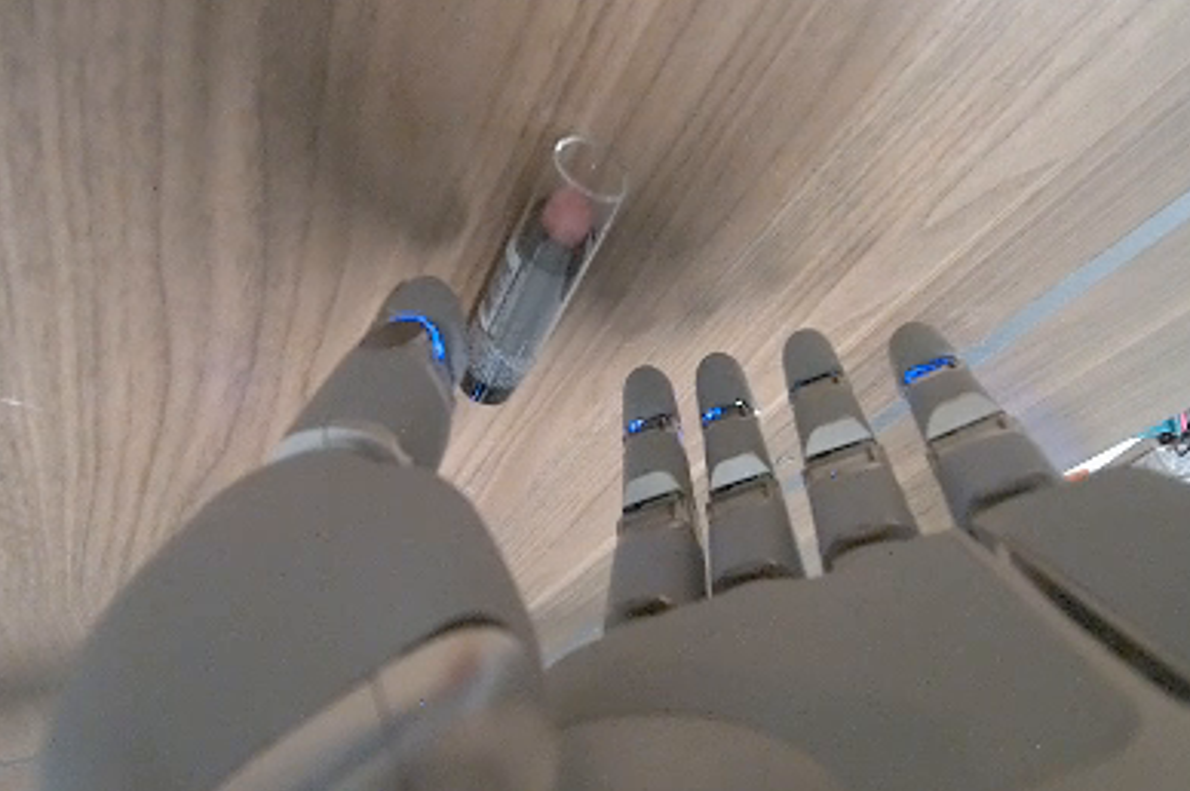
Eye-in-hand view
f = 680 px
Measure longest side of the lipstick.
Somewhere around 7.2 centimeters.

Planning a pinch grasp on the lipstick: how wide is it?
1.9 centimeters wide.

